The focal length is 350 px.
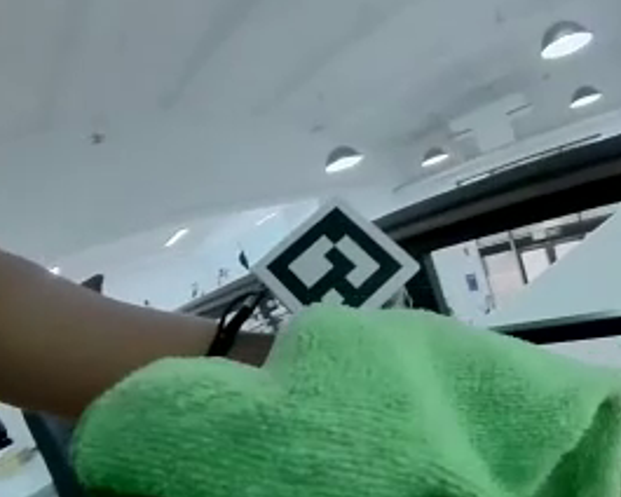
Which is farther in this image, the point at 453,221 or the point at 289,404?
the point at 453,221

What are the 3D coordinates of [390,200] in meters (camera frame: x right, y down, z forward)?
(1.531, -0.971, 6.907)

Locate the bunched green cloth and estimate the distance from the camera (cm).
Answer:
[357,441], 6.1 cm

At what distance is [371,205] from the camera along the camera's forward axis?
6.921 m

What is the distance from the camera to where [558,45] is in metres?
2.688

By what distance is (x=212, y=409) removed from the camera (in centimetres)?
6.7

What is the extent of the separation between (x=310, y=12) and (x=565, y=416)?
4243mm

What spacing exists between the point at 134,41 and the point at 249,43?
116.7 cm

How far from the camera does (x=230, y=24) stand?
3470 mm

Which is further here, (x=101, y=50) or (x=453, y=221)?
(x=101, y=50)

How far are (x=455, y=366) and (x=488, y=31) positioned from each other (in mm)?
5112

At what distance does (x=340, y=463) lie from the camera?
59 millimetres

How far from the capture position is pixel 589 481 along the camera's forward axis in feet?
0.215

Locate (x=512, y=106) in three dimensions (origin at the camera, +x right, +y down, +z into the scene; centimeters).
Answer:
(310.1, -241.7, 509.1)

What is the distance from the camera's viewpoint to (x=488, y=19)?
3655mm

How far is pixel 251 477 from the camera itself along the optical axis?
59 mm

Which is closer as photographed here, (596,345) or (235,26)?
(596,345)

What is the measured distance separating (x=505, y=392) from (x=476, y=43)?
17.169ft
